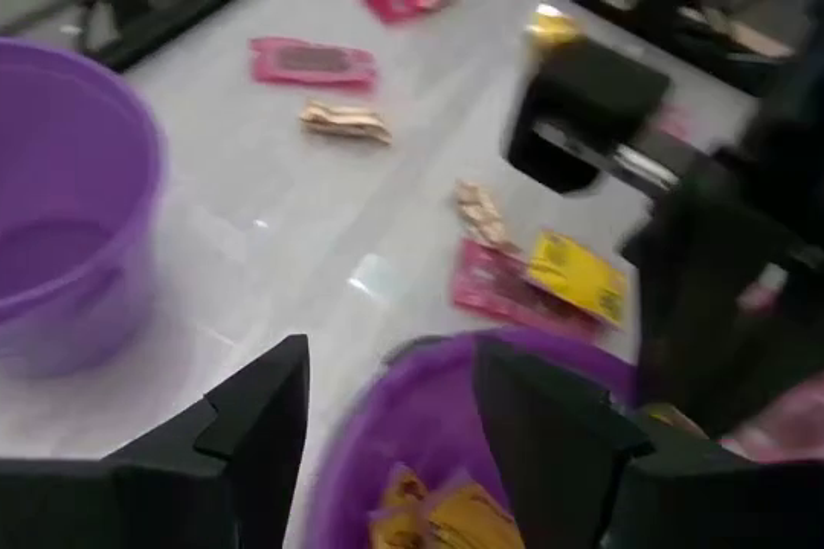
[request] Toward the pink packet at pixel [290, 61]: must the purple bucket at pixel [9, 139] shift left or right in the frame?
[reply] right
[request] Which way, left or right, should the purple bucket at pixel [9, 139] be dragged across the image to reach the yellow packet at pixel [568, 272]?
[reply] right
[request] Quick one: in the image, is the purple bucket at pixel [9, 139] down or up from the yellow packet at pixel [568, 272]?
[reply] up
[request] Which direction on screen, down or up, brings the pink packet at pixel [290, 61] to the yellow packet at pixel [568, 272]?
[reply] down
